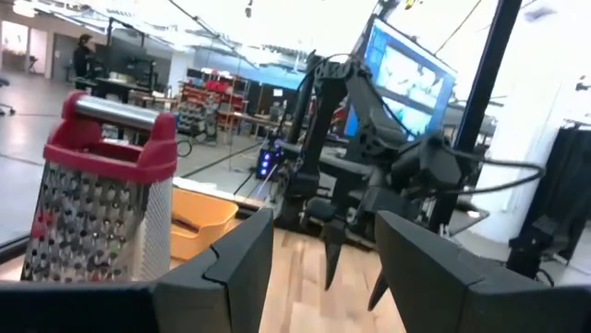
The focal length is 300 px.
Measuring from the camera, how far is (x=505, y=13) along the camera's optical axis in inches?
23.37

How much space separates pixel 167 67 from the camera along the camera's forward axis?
3892mm

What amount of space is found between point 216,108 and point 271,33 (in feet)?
3.920

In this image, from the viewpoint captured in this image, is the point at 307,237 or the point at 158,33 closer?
the point at 307,237

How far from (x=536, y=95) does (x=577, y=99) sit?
0.379 metres

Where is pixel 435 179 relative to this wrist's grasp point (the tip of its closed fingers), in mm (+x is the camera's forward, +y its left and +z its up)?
(220, -142, 8)

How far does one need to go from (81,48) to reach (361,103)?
4.341 metres

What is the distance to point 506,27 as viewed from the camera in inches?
23.57

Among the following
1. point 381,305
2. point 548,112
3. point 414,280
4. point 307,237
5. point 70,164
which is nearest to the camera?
point 414,280

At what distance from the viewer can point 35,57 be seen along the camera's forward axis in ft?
11.869

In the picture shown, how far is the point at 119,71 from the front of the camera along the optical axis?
366.0 centimetres

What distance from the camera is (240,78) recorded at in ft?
12.939

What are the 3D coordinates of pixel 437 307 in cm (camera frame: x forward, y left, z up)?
(6.8, -3.2, -3.2)

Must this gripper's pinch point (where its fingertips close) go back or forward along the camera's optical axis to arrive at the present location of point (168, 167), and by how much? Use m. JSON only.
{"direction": "forward", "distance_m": 0.209}

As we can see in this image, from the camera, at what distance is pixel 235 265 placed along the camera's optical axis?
0.065 m

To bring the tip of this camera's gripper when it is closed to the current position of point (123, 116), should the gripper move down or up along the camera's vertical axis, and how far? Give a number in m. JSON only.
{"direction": "up", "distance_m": 0.071}

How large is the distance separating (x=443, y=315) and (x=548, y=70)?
14.246 feet

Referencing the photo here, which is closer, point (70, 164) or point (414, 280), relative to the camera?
point (414, 280)

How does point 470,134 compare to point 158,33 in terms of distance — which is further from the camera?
point 158,33

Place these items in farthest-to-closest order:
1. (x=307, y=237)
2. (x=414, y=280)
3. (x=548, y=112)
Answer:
(x=548, y=112) → (x=307, y=237) → (x=414, y=280)

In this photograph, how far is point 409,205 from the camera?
36.3cm

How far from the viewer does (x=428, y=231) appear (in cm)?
8.4

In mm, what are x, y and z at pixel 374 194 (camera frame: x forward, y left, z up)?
(365, -93, -31)

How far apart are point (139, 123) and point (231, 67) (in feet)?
12.894

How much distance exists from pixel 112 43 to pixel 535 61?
4.898 m

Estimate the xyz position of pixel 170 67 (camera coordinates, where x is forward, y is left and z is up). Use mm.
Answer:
(3908, 1679, 1331)

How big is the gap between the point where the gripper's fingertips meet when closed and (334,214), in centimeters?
29.9
